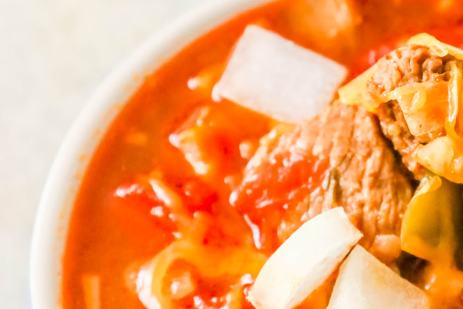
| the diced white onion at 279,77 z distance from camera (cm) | 24.0 |
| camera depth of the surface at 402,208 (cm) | 22.5 |
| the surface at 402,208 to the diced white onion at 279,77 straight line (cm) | 2.9 |
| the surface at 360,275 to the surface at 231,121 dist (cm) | 3.4 |
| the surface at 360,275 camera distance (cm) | 21.8 |
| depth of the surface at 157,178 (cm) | 23.2 |
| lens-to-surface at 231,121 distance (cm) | 23.9 |
